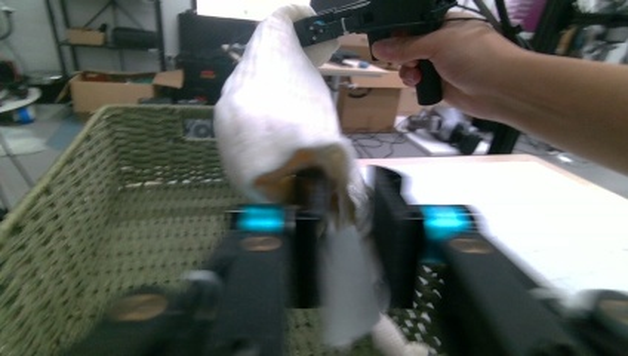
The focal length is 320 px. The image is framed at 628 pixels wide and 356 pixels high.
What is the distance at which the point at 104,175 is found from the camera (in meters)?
0.36

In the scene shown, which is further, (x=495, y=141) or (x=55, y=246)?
(x=495, y=141)

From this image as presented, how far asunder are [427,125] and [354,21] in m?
2.68

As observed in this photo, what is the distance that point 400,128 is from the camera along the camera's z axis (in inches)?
115.33

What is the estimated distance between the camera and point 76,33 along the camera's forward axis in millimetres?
2455

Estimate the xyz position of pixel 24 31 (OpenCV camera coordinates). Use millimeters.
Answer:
(-2266, -1143, 2502)

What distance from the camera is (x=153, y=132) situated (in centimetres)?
42.1

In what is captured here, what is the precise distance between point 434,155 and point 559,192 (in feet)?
6.43

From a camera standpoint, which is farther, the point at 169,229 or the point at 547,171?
the point at 547,171

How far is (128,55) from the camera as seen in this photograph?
2.87 meters

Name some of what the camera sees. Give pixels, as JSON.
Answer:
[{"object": "towel", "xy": [274, 111]}]

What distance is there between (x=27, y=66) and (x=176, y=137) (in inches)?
124.57

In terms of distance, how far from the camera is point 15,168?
1711 millimetres

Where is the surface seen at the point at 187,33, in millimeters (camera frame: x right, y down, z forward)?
(-1071, -1220, 2697)

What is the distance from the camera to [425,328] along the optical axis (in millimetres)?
292

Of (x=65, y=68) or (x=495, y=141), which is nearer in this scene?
(x=495, y=141)

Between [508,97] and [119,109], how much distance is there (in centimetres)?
41.8

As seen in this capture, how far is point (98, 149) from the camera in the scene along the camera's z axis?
1.158ft
